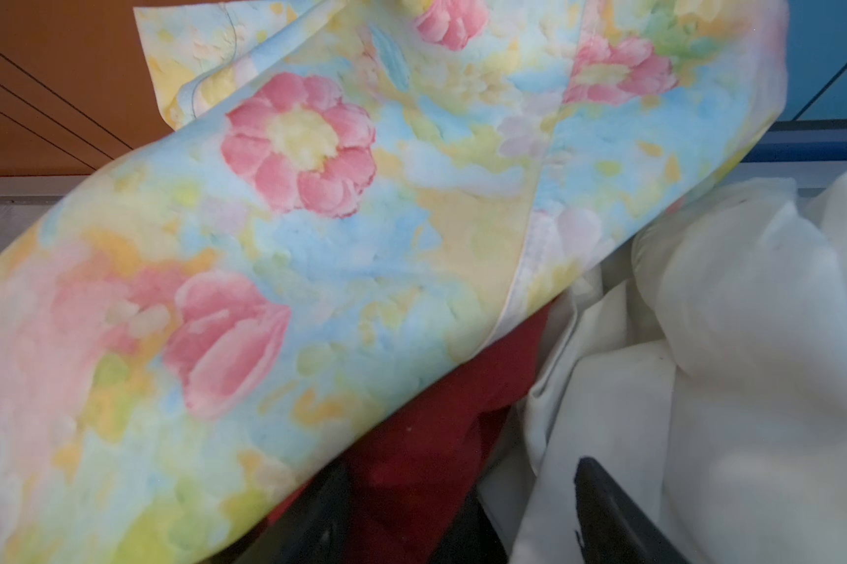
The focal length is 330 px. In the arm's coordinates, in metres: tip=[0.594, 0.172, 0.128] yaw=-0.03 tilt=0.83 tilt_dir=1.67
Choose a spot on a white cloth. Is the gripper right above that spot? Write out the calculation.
White cloth: at (767, 382)
Where the gripper would land: (458, 474)
Gap right in the picture ≈ 0.084 m
Gap up in the picture ≈ 0.022 m
Picture right, in the arm's axes = (cos(yaw), sin(yaw)) = (cos(-0.03), sin(-0.03)) = (1.000, -0.030)
Picture up, in the arm's axes = (-sin(yaw), cos(yaw)) = (0.030, 1.000)
Move = gap right * picture right + gap up * picture up = 0.084 * (1.000, -0.030) + 0.022 * (0.030, 1.000) = (0.085, 0.019) m
Target = tip + move = (0.594, 0.172) + (0.085, 0.019) = (0.679, 0.191) m
Distance to move = sqrt(0.085^2 + 0.019^2) = 0.087 m
Lined up (within 0.02 m)? 0.087 >= 0.02, so no
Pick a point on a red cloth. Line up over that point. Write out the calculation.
Red cloth: at (451, 404)
Where the gripper would land: (458, 474)
Gap right in the picture ≈ -0.001 m
Gap up in the picture ≈ 0.017 m
Picture right, in the arm's axes = (cos(yaw), sin(yaw)) = (cos(-0.03), sin(-0.03)) = (1.000, -0.030)
Picture up, in the arm's axes = (-sin(yaw), cos(yaw)) = (0.030, 1.000)
Move = gap right * picture right + gap up * picture up = -0.001 * (1.000, -0.030) + 0.017 * (0.030, 1.000) = (0.000, 0.017) m
Target = tip + move = (0.594, 0.172) + (0.000, 0.017) = (0.594, 0.189) m
Distance to move = sqrt(0.000^2 + 0.017^2) = 0.017 m
Already lined up (within 0.02 m)? 0.017 < 0.02, so yes
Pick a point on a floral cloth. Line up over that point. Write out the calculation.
Floral cloth: at (307, 230)
Where the gripper would land: (458, 474)
Gap right in the picture ≈ -0.041 m
Gap up in the picture ≈ 0.062 m
Picture right, in the arm's axes = (cos(yaw), sin(yaw)) = (cos(-0.03), sin(-0.03)) = (1.000, -0.030)
Picture up, in the arm's axes = (-sin(yaw), cos(yaw)) = (0.030, 1.000)
Move = gap right * picture right + gap up * picture up = -0.041 * (1.000, -0.030) + 0.062 * (0.030, 1.000) = (-0.039, 0.063) m
Target = tip + move = (0.594, 0.172) + (-0.039, 0.063) = (0.555, 0.235) m
Distance to move = sqrt((-0.039)^2 + 0.063^2) = 0.074 m
Already lined up (within 0.02 m)? 0.074 >= 0.02, so no
